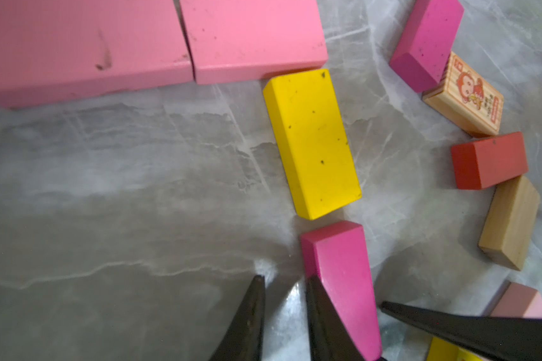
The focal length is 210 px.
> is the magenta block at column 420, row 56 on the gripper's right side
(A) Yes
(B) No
A
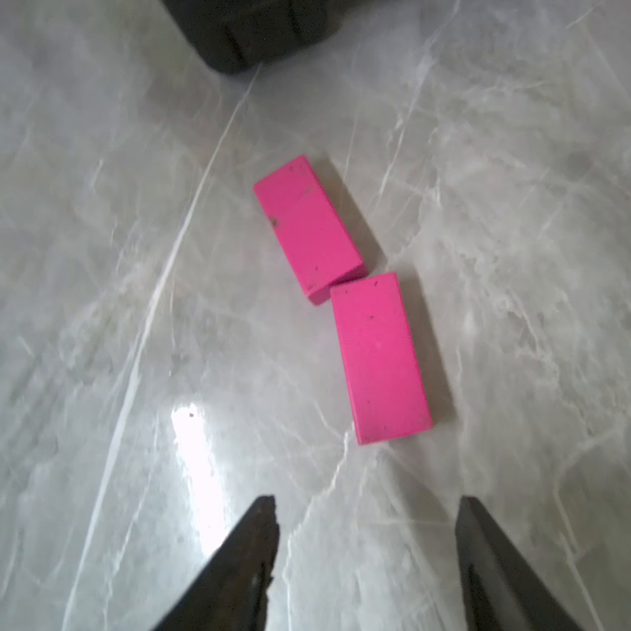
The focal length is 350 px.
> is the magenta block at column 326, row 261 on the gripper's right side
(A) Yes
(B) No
B
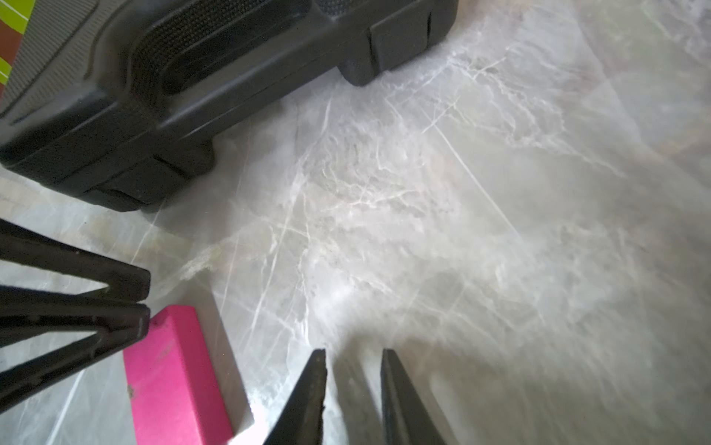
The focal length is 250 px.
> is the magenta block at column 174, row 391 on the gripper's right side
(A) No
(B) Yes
A
